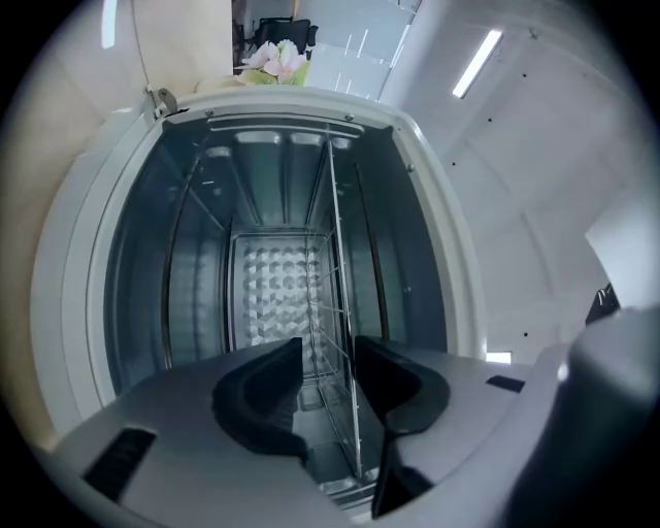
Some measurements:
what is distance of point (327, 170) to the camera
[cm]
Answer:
Approximately 15.9 cm
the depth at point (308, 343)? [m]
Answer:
Approximately 0.237 m
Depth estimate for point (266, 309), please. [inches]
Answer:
Approximately 9.5 in
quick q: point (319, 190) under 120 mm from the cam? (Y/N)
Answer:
N
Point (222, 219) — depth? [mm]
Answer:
Approximately 227 mm
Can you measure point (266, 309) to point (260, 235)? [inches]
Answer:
Approximately 5.7 in
